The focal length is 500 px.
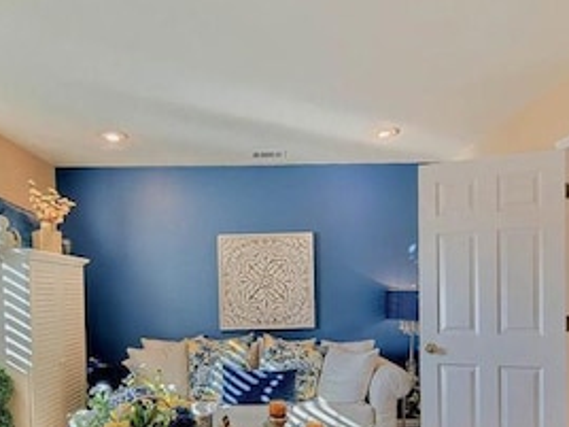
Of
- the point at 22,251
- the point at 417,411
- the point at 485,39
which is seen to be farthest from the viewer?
the point at 417,411

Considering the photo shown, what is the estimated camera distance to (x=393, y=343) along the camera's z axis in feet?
15.0

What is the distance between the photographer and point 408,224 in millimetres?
4788

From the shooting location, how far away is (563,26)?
245cm

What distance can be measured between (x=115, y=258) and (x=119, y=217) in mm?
375

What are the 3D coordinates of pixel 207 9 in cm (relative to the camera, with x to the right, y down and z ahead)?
(-33, -80, 222)

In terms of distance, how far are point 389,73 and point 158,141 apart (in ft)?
6.11

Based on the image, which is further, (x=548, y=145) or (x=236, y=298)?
(x=236, y=298)

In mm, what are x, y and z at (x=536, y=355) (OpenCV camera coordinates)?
(1417, 838, 2829)

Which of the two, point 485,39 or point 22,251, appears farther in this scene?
point 22,251

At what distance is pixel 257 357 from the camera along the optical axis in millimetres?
4053

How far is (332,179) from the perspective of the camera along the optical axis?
479 cm

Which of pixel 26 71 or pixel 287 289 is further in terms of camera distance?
pixel 287 289

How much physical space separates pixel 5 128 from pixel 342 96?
93.2 inches

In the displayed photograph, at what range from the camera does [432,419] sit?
2987 millimetres

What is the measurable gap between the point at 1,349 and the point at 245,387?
174 centimetres

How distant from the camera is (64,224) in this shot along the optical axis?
458 cm

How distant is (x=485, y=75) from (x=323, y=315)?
246cm

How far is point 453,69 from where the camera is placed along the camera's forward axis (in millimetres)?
2840

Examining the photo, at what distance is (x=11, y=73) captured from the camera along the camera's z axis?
2726 mm

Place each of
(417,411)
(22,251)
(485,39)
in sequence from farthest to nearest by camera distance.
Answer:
(417,411), (22,251), (485,39)

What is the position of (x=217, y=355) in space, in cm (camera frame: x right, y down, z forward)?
(-57, 122, 399)

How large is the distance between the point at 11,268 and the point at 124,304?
159 centimetres
